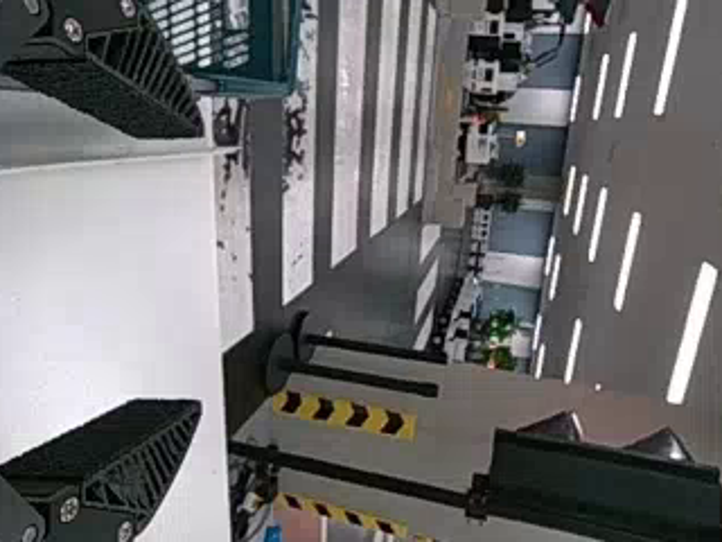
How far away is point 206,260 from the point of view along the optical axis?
2.034 ft

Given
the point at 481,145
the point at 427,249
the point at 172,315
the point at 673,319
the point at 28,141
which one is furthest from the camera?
the point at 481,145

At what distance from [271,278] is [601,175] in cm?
751.6

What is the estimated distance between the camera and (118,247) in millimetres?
478

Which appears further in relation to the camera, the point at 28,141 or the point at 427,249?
the point at 427,249

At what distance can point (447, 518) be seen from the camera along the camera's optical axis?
2513 millimetres

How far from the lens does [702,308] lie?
3601 mm

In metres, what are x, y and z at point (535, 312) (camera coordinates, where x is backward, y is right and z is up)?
(-14.164, 5.144, -1.225)

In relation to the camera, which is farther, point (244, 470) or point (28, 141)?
point (244, 470)

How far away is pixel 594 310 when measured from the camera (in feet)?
24.00

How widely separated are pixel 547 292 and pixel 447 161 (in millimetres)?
7395

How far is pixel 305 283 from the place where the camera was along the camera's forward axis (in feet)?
9.65

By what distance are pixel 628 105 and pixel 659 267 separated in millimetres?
3422

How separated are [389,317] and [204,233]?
190.79 inches

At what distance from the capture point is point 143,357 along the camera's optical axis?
0.53 metres

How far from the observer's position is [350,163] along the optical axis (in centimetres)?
346.4

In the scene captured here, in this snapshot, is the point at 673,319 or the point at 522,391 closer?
the point at 522,391

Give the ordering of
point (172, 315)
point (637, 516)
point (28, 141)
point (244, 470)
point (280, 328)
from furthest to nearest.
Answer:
1. point (280, 328)
2. point (244, 470)
3. point (637, 516)
4. point (172, 315)
5. point (28, 141)

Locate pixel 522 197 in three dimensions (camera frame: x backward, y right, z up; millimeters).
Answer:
(-13544, 4538, 2065)

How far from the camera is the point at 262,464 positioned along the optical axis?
2.57m

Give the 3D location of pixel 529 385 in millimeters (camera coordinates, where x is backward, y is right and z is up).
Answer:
(-2948, 1029, -697)

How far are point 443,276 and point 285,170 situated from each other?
7700 millimetres

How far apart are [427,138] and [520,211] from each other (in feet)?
27.42
